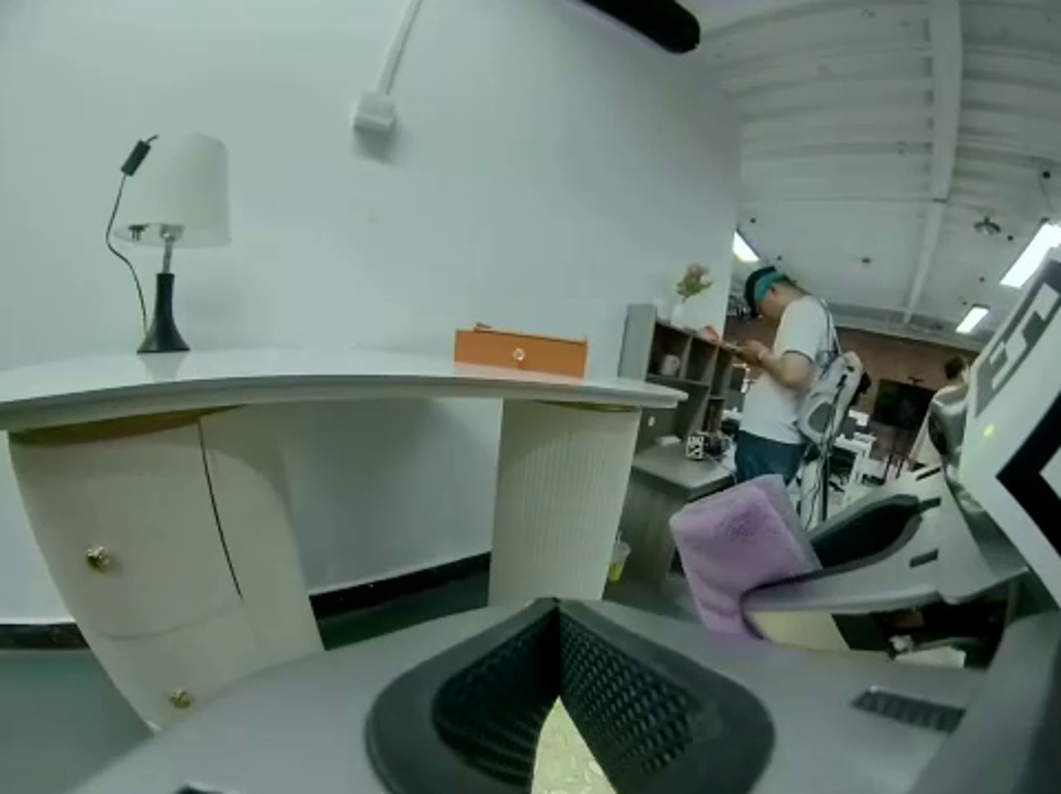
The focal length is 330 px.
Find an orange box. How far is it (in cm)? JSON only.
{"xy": [475, 347], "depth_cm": 57.2}
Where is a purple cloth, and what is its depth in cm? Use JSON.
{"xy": [740, 539], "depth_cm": 13.4}
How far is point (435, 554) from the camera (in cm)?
101.0
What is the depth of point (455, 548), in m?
1.055
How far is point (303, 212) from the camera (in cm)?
55.6
